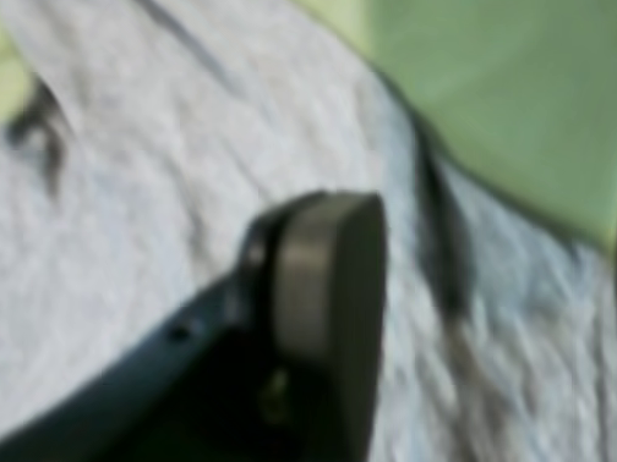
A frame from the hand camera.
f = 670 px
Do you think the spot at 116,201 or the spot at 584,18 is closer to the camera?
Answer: The spot at 584,18
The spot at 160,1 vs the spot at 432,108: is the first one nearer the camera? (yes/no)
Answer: No
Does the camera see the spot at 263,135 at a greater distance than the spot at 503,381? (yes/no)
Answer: Yes
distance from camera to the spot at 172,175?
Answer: ~32.5 cm
